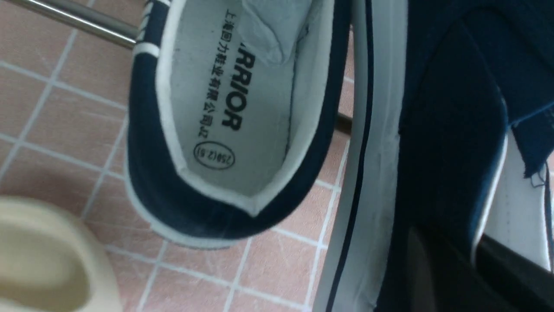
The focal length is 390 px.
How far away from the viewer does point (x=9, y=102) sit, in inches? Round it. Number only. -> 9
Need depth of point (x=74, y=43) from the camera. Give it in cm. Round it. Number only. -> 24
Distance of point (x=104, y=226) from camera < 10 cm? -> no
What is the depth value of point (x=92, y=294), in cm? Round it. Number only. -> 21
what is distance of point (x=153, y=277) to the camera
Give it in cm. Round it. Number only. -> 23
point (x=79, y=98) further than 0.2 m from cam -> yes
